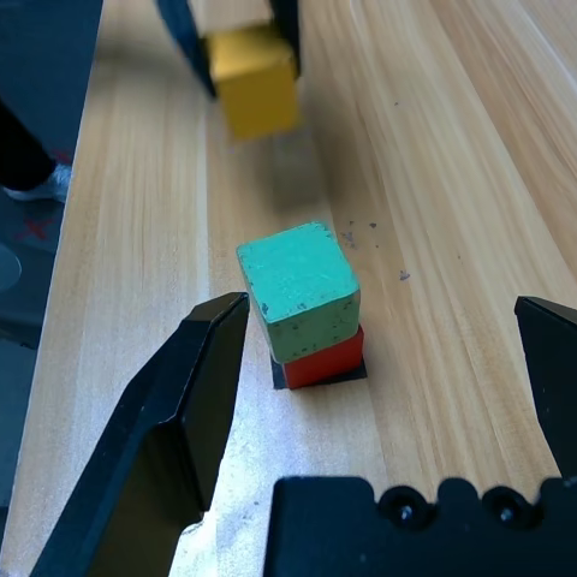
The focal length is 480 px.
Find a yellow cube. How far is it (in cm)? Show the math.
Position in the image: (251, 60)
Endpoints: (245, 27), (266, 134)
Size in pixels = √((266 - 245)² + (134 - 27)²) = 109 px
True size ≈ 5.5 cm
Depth = focal length · true size / size in pixels = 480 · 5.5 / 109 = 24.2 cm
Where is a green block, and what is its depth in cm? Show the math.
Position in the image: (303, 285)
Endpoints: (282, 232), (326, 347)
Size in pixels = √((326 - 282)² + (347 - 232)²) = 123 px
True size ≈ 5.4 cm
Depth = focal length · true size / size in pixels = 480 · 5.4 / 123 = 21.1 cm
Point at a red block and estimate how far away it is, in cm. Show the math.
Position in the image: (343, 357)
Endpoints: (286, 382), (362, 345)
Size in pixels = √((362 - 286)² + (382 - 345)²) = 85 px
True size ≈ 4.2 cm
Depth = focal length · true size / size in pixels = 480 · 4.2 / 85 = 23.7 cm
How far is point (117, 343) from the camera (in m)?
0.260
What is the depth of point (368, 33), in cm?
43.3
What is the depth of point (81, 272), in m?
0.285
